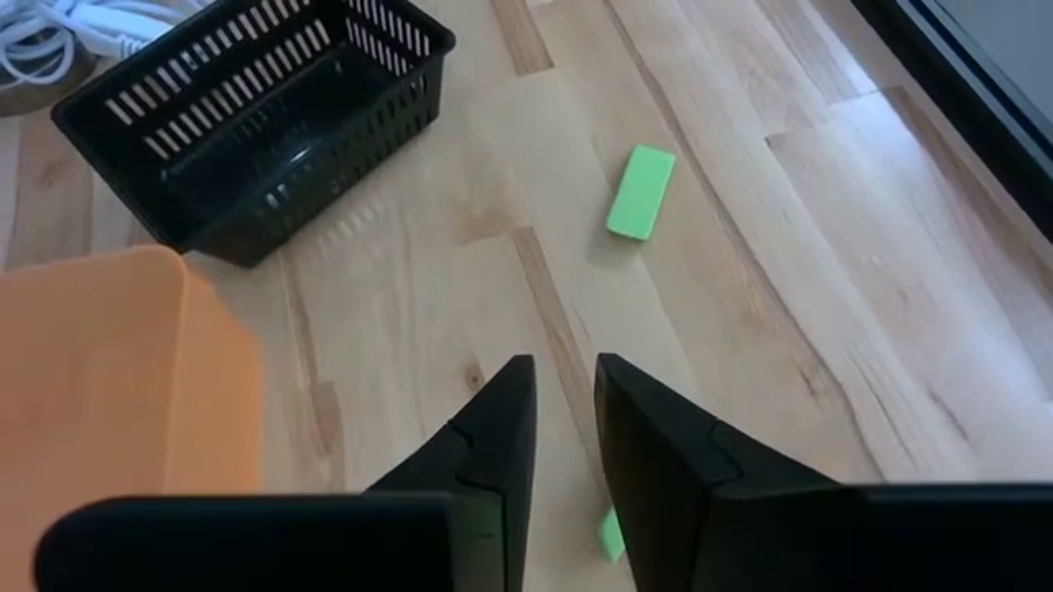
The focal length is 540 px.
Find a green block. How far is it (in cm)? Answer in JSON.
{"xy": [649, 170], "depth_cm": 26.8}
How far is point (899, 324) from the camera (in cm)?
24.1
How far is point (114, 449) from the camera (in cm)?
23.2
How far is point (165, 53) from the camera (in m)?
0.250
